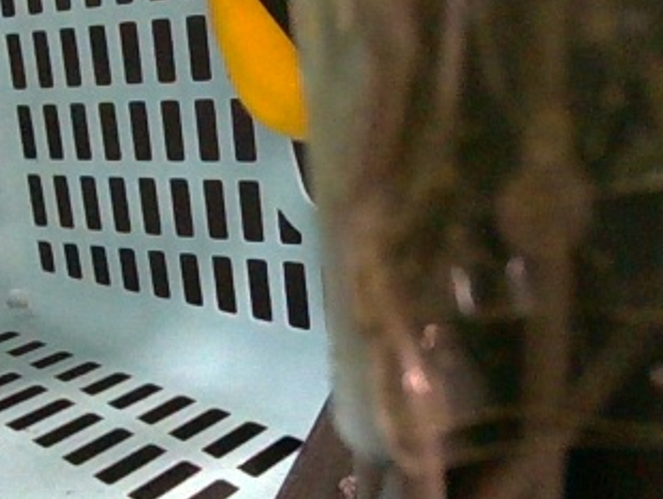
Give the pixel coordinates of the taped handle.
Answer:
(537,144)

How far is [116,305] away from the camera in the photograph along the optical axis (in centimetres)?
31.0

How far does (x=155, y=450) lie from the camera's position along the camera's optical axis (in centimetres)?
24.9

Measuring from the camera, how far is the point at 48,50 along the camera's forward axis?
12.19 inches

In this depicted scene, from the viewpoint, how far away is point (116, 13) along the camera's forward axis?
0.28 meters

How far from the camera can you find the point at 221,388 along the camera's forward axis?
0.27 m

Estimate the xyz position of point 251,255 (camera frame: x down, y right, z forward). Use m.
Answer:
(0.002, -0.027, 0.288)

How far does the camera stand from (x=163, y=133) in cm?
29.1

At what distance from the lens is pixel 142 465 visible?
0.796 ft

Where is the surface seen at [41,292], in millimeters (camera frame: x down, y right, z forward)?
(17, -115, 333)

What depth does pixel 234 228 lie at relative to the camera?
0.29 metres
